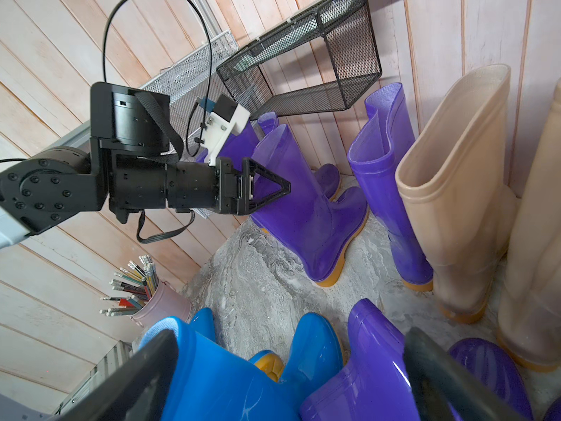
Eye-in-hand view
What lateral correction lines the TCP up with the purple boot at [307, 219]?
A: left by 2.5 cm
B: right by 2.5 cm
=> B: right by 2.5 cm
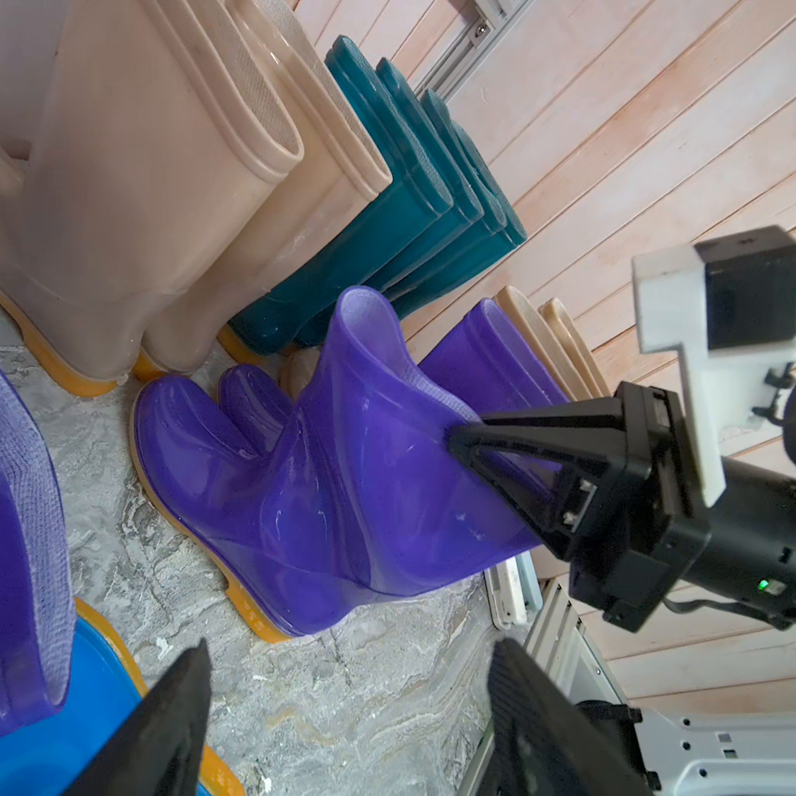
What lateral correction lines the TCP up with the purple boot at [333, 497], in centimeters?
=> left by 1.1 cm
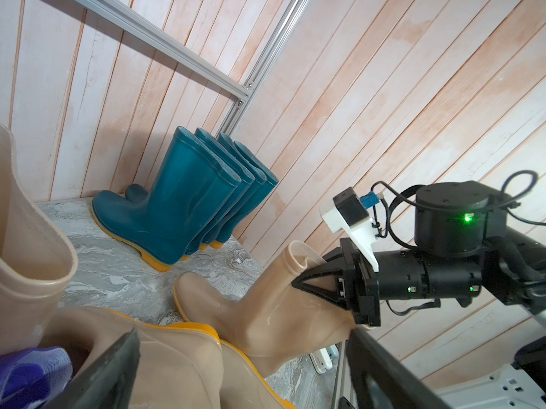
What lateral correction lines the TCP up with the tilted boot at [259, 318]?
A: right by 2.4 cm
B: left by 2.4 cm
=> A: right by 2.4 cm
